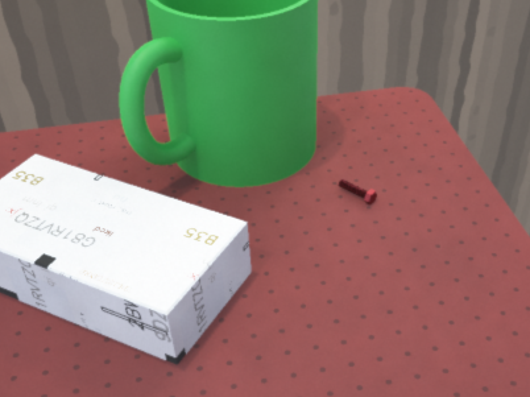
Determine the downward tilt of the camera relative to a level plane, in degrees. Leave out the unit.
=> 38
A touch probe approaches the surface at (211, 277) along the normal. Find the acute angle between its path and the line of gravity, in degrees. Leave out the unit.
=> 90
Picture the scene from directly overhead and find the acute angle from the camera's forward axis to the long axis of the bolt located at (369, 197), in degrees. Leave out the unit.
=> 46
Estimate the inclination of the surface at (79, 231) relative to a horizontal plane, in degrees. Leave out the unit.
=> 0
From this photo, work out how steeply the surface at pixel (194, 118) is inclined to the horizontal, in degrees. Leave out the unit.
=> 89
